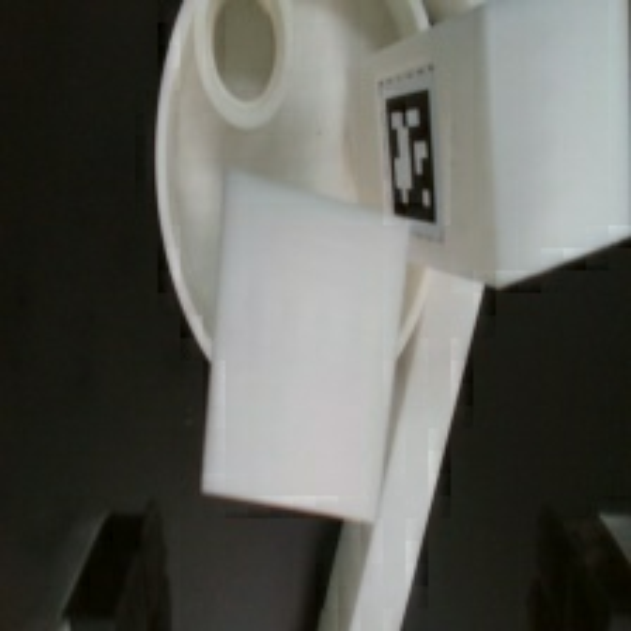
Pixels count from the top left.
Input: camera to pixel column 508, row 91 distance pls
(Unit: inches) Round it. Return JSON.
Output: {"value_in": 4}
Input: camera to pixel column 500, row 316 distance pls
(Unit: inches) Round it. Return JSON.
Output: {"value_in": 8}
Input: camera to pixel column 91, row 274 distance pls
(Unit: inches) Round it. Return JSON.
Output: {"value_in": 7}
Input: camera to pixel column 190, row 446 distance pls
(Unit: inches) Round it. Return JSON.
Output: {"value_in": 7}
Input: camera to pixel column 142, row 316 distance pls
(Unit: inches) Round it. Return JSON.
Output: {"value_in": 7}
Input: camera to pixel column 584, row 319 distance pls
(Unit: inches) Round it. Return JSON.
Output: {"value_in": 8}
